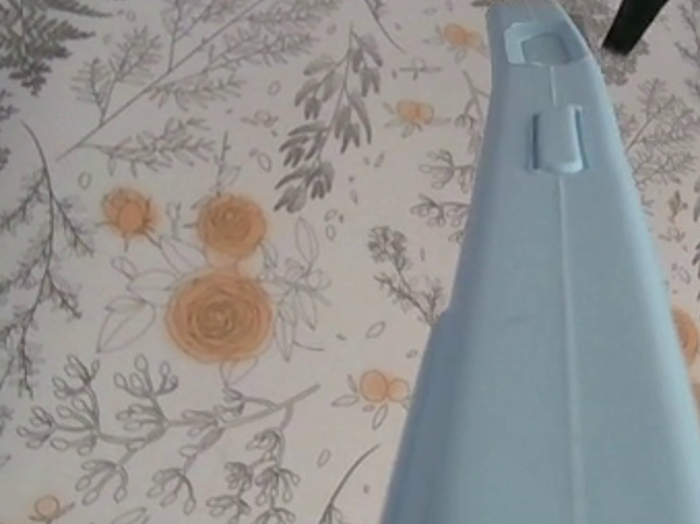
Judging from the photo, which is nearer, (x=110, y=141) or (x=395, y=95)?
(x=110, y=141)

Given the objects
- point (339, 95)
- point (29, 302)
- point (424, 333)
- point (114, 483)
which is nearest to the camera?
point (114, 483)

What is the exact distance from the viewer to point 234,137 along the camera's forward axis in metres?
0.400

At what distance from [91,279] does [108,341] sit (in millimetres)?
26

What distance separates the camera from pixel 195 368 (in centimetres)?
35.1

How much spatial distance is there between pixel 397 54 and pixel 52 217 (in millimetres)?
174

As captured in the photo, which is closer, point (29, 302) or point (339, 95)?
point (29, 302)

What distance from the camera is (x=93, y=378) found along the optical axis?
1.126 feet

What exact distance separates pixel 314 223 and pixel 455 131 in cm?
8.8

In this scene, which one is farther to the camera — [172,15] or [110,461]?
[172,15]

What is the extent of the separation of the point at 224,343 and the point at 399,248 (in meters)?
0.085

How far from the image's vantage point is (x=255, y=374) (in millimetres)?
354

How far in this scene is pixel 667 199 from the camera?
43.5 centimetres

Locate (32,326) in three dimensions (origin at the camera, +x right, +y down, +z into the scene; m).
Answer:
(-0.111, 0.023, 0.348)

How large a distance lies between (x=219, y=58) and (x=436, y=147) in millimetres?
104

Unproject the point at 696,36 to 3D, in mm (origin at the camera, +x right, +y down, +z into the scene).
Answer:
(201, -132, 493)

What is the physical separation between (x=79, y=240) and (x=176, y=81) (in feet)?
0.281

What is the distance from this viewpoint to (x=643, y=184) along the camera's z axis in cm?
43.5

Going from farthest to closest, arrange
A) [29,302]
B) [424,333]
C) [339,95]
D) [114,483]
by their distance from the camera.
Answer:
[339,95] > [424,333] > [29,302] > [114,483]

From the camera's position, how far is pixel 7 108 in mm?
386

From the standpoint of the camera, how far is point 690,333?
0.401 meters

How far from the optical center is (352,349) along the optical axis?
14.43 inches

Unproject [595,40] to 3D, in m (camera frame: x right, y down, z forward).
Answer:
(0.134, -0.122, 0.474)
